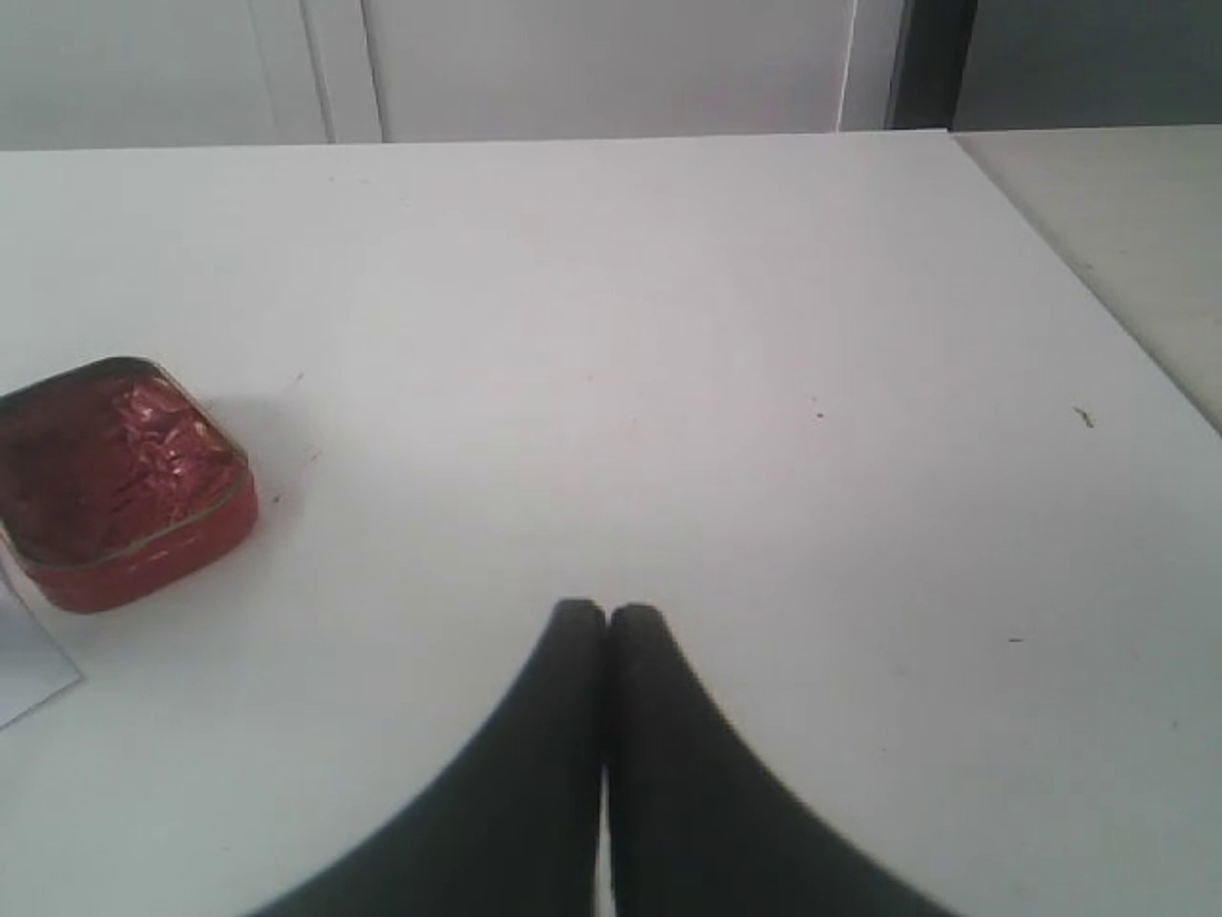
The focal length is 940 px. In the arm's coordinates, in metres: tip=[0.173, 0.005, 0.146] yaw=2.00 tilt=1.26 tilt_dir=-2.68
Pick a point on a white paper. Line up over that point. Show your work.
White paper: pixel (35, 669)
Where the gripper would land: below the image
Gap right in the image ≈ -0.204 m
Gap up in the image ≈ 0.127 m
Image right, in the arm's axes = (cos(yaw), sin(yaw)) = (cos(2.00), sin(2.00)) = (-0.416, 0.909)
Image up, in the arm's axes = (-sin(yaw), cos(yaw)) = (-0.909, -0.416)
Move = gap right × image right + gap up × image up = -0.204 × (-0.416, 0.909) + 0.127 × (-0.909, -0.416) = (-0.031, -0.238) m
New position = tip + move = (0.173, 0.005) + (-0.031, -0.238) = (0.142, -0.233) m
Length of the move = √((-0.031)² + (-0.238)²) = 0.240 m
Lined up to begin with (within 0.02 m)? 0.240 ≥ 0.02, so no
